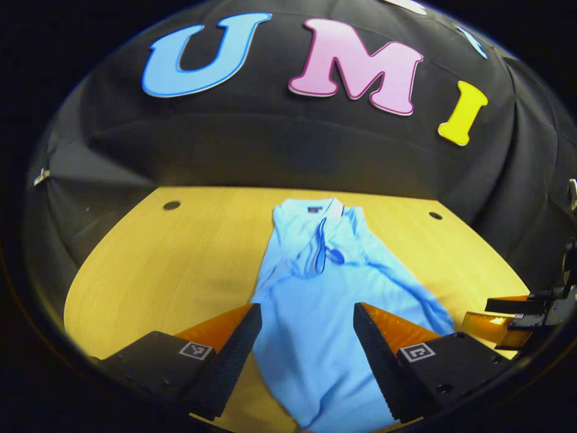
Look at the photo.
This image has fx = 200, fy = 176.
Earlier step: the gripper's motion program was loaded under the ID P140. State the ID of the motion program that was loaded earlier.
The motion program was loaded under the ID P140.
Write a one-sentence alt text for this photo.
A wide-angle view from a gripper shows a light blue garment laid out on a wooden table beneath colorful letters on a black backdrop.
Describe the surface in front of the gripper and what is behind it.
The surface is a light wood-toned tabletop with a black fabric backdrop behind it.
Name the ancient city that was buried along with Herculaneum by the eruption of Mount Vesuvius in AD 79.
Pompeii
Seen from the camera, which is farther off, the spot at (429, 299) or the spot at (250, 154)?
the spot at (250, 154)
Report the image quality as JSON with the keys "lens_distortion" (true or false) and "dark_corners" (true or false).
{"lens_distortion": true, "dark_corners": true}
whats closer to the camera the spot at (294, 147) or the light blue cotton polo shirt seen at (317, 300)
the light blue cotton polo shirt seen at (317, 300)
